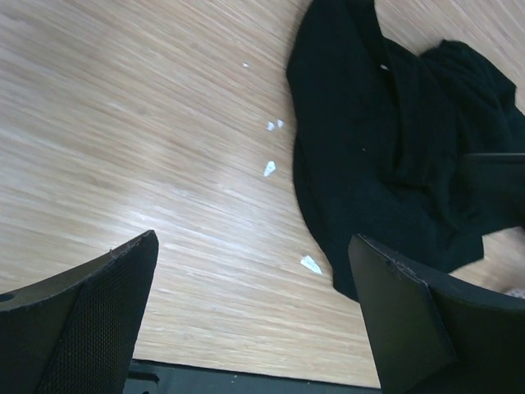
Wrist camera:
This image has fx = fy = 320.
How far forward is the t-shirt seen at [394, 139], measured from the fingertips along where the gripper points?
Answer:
Approximately 19.2cm.
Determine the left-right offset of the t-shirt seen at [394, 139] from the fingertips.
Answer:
My estimate is 14.9cm to the right.
